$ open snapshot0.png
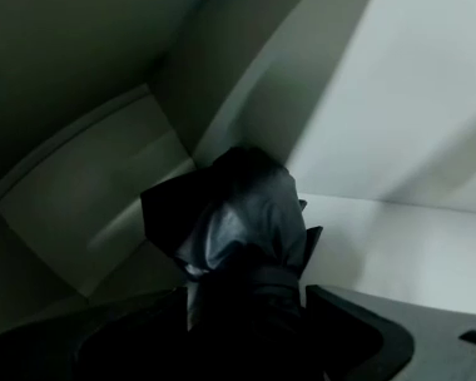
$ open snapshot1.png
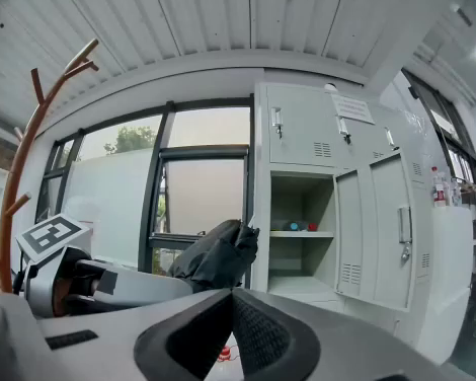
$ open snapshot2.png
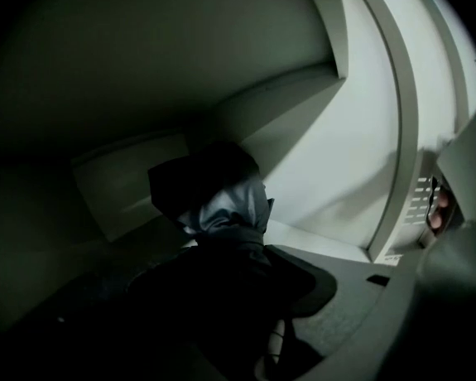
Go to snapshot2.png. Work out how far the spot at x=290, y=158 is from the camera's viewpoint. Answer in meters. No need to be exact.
The camera is 0.15 meters from the spot at x=290, y=158.
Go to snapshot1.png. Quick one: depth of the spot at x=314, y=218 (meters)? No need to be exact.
I'd estimate 0.72 meters.
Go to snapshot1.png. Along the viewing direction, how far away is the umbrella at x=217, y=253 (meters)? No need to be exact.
Its depth is about 0.15 meters.
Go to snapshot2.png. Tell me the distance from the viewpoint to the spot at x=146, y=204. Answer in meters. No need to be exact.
That's 0.27 meters.
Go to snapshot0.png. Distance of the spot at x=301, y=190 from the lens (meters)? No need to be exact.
0.21 meters from the camera.
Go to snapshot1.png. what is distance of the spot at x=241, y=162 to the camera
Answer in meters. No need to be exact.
Depth: 1.46 meters.
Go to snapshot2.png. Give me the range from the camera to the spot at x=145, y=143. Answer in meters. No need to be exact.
I'd estimate 0.24 meters.
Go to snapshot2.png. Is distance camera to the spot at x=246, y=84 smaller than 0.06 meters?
No.
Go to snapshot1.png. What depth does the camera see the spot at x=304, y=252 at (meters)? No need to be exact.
Roughly 0.80 meters from the viewpoint.
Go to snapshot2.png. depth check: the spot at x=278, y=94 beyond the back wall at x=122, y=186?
No.
